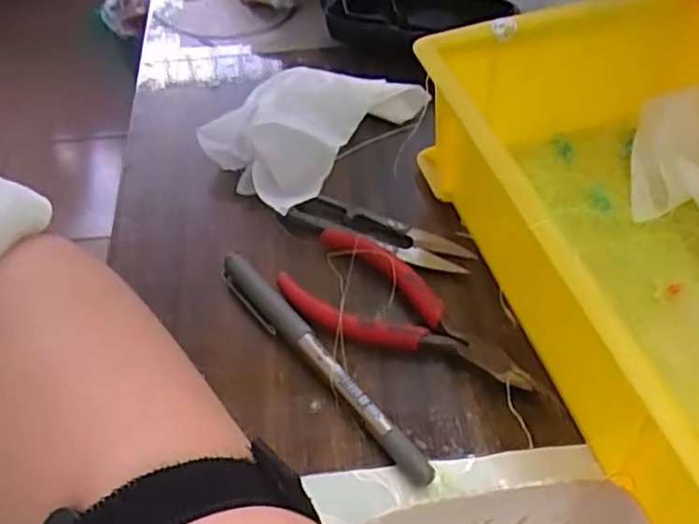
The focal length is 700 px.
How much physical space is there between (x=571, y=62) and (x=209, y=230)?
203 millimetres

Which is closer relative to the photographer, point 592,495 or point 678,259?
point 592,495

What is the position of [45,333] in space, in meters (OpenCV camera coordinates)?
(-0.097, 0.023, 0.219)

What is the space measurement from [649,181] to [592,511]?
0.177m

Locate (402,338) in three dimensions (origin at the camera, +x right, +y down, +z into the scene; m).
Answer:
(0.023, 0.033, 0.299)

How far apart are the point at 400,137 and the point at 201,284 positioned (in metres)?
0.156

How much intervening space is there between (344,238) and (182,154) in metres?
0.123

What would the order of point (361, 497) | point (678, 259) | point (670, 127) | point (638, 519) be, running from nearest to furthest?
point (638, 519) < point (361, 497) < point (678, 259) < point (670, 127)

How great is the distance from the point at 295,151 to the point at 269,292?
0.074 meters

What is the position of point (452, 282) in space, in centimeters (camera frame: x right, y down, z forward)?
(4.8, 0.9, 32.9)

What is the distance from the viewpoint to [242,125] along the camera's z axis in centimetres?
37.0

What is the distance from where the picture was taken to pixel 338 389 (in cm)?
28.5

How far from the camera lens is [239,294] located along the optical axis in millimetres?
326

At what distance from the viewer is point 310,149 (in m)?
0.337

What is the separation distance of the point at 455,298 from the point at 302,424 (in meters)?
0.093

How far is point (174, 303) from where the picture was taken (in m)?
0.330

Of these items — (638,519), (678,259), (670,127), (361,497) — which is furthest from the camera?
(670,127)

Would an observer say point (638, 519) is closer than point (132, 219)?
Yes

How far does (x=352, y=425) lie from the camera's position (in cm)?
27.9

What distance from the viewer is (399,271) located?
0.320 meters

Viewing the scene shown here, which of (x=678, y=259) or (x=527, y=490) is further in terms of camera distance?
(x=678, y=259)

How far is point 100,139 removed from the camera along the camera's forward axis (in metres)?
1.547

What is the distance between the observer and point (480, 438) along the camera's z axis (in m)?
0.276
